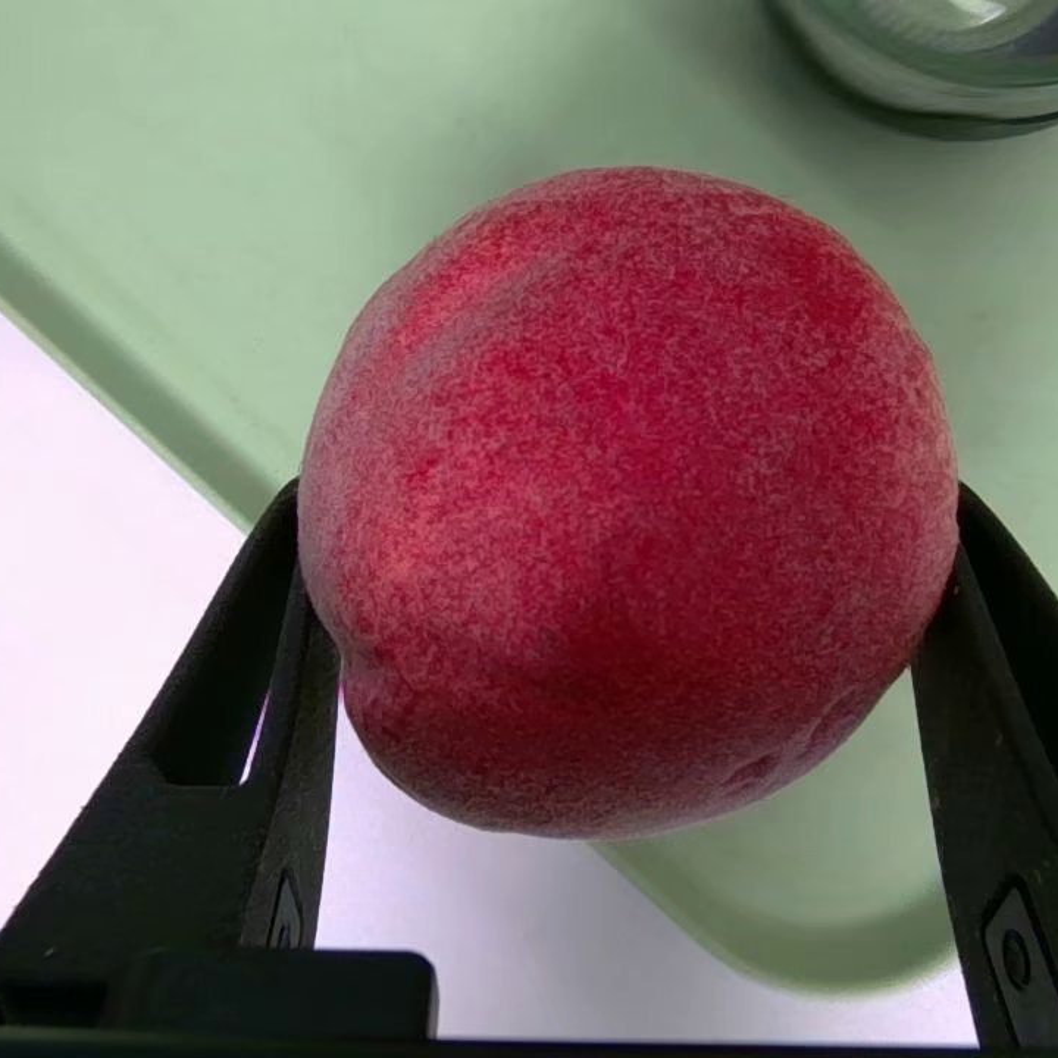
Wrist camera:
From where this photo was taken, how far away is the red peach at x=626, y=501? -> About 3.2 inches
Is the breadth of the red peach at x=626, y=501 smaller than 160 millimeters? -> Yep
